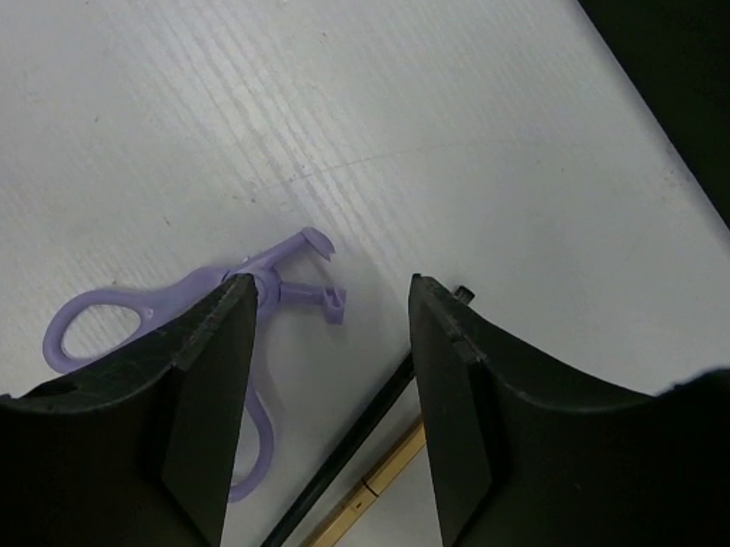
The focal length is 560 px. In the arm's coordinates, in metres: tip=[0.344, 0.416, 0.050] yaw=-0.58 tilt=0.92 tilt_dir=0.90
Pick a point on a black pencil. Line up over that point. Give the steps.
Black pencil: at (363, 431)
Going straight down, the gripper lands at: (317, 277)
Offset right in the picture ≈ 0.015 m
Offset up in the picture ≈ -0.052 m
Picture right, in the arm's axes = (cos(yaw), sin(yaw)) = (cos(-0.58), sin(-0.58)) = (0.836, -0.548)
Picture up, in the arm's axes = (-sin(yaw), cos(yaw)) = (0.548, 0.836)
Move = offset right * picture right + offset up * picture up = 0.015 * (0.836, -0.548) + (-0.052) * (0.548, 0.836) = (-0.016, -0.052) m
New position = tip + move = (0.344, 0.416) + (-0.016, -0.052) = (0.328, 0.364) m
Distance to move = sqrt((-0.016)^2 + (-0.052)^2) = 0.054 m
Lined up before the move (within 0.02 m)? 0.054 >= 0.02, so no
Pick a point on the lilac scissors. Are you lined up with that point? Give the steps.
Lilac scissors: at (284, 252)
Going straight down, the gripper lands at: (317, 277)
Offset right in the picture ≈ -0.012 m
Offset up in the picture ≈ 0.009 m
Picture right, in the arm's axes = (cos(yaw), sin(yaw)) = (cos(-0.58), sin(-0.58)) = (0.836, -0.548)
Picture up, in the arm's axes = (-sin(yaw), cos(yaw)) = (0.548, 0.836)
Move = offset right * picture right + offset up * picture up = -0.012 * (0.836, -0.548) + 0.009 * (0.548, 0.836) = (-0.005, 0.014) m
New position = tip + move = (0.344, 0.416) + (-0.005, 0.014) = (0.339, 0.430) m
Distance to move = sqrt((-0.005)^2 + 0.014^2) = 0.015 m
Lined up (within 0.02 m)? 0.015 < 0.02, so yes
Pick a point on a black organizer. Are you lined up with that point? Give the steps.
Black organizer: at (689, 41)
Going straight down, the gripper lands at: (317, 277)
Offset right in the picture ≈ 0.112 m
Offset up in the picture ≈ 0.073 m
Picture right, in the arm's axes = (cos(yaw), sin(yaw)) = (cos(-0.58), sin(-0.58)) = (0.836, -0.548)
Picture up, in the arm's axes = (-sin(yaw), cos(yaw)) = (0.548, 0.836)
Move = offset right * picture right + offset up * picture up = 0.112 * (0.836, -0.548) + 0.073 * (0.548, 0.836) = (0.134, 0.000) m
New position = tip + move = (0.344, 0.416) + (0.134, 0.000) = (0.478, 0.416) m
Distance to move = sqrt(0.134^2 + 0.000^2) = 0.134 m
Lined up (within 0.02 m)? 0.134 >= 0.02, so no
